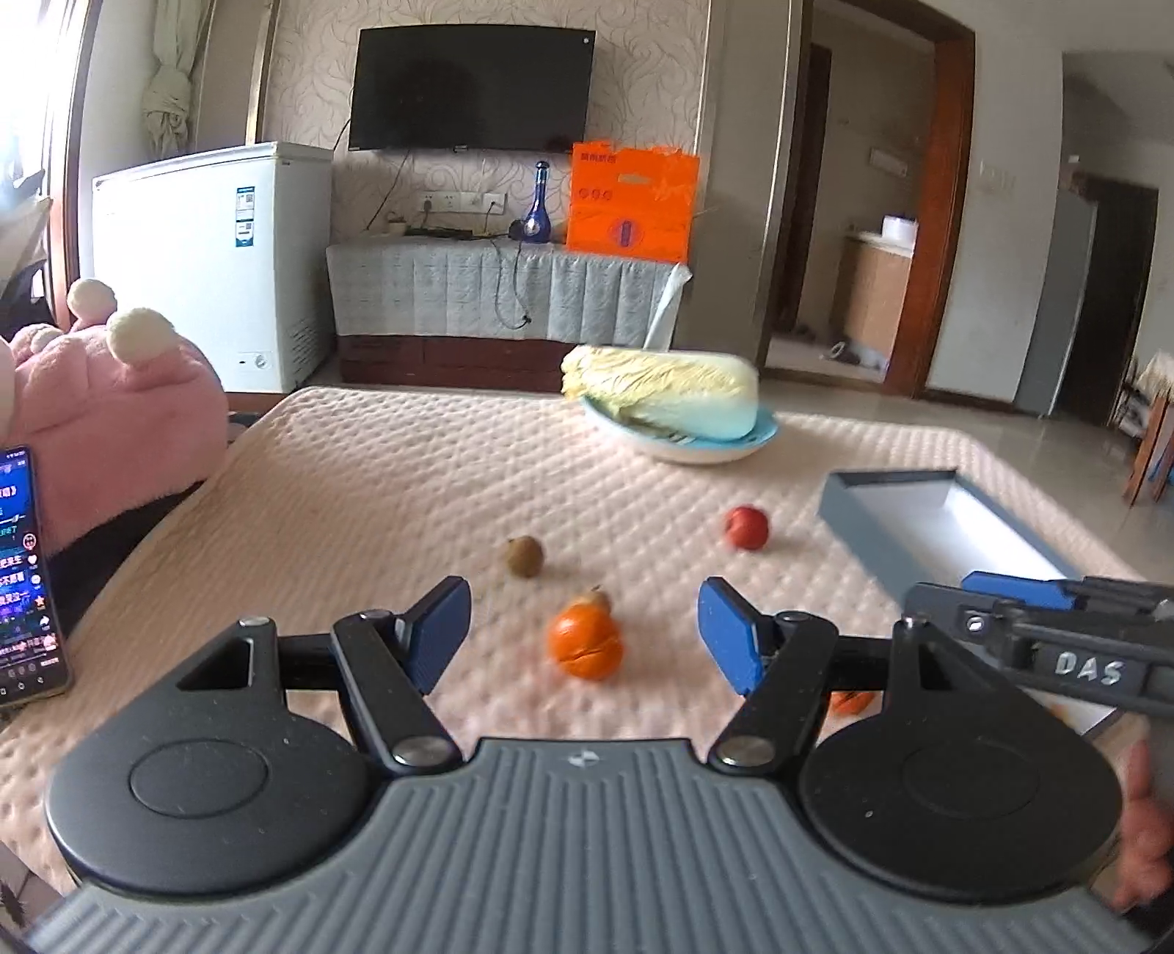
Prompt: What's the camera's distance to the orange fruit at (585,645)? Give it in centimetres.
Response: It's 26.0 cm away.

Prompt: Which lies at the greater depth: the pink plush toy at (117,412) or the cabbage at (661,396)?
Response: The cabbage, by depth.

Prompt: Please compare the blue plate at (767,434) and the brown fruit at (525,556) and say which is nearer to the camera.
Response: Going with the brown fruit.

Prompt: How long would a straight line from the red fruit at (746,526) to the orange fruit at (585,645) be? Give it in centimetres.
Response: My estimate is 17.4 cm.

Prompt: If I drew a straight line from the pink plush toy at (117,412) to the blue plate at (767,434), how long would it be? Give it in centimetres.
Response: Around 57.3 cm.

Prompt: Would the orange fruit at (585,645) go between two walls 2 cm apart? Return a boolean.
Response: False

